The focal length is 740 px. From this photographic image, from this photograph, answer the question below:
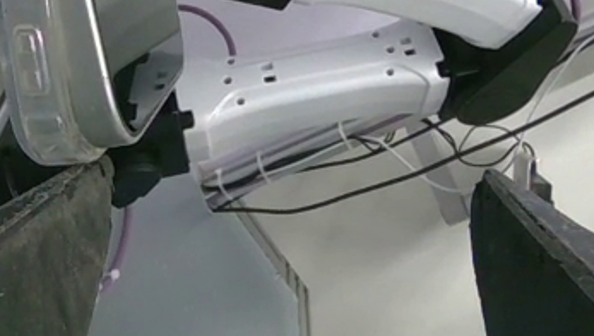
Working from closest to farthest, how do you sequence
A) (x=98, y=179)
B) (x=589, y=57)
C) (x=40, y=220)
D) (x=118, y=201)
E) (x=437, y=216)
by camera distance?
(x=40, y=220), (x=98, y=179), (x=118, y=201), (x=589, y=57), (x=437, y=216)

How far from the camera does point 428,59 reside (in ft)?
1.711

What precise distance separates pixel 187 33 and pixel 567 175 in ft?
2.240

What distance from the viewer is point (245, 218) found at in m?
1.006

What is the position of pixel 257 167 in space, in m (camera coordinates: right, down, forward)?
(-0.046, -0.003, 0.891)

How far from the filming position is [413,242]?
121.2 cm

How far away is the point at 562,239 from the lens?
0.102 metres

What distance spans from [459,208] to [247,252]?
276mm

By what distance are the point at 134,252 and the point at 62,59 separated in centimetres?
59.6

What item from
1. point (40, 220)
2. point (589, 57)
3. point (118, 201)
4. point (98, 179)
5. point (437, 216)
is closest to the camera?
point (40, 220)

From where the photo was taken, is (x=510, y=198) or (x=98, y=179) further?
(x=98, y=179)

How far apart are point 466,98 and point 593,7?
443 mm

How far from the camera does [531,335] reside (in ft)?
0.353

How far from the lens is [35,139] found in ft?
0.432

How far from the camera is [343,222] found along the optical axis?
45.88 inches

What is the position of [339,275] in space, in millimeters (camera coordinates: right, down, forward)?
(71, 172, 1231)

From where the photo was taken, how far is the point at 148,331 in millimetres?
674

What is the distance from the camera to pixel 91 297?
141mm

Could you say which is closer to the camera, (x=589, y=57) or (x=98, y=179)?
(x=98, y=179)

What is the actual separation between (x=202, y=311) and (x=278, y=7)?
1.549ft

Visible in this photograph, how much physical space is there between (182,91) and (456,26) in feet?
0.625

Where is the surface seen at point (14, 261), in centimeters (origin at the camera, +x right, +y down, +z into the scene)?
(-3.9, 1.3, 10.5)

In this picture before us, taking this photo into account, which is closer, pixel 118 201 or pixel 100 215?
pixel 100 215
